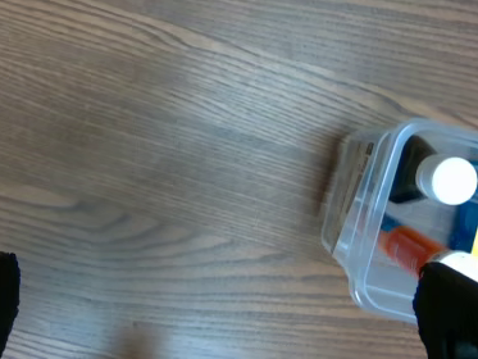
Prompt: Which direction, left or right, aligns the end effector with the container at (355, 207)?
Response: right

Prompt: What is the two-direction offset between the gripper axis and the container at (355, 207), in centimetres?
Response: right: 9.7 centimetres; down: 10.3 centimetres

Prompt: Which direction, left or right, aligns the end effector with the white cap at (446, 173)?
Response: right

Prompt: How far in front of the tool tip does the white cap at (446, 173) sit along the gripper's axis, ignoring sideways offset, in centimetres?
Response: roughly 14.6 centimetres

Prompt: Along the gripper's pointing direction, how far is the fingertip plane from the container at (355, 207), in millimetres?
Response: roughly 165 millimetres

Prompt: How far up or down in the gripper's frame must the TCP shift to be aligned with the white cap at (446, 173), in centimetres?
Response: down: 6.4 centimetres

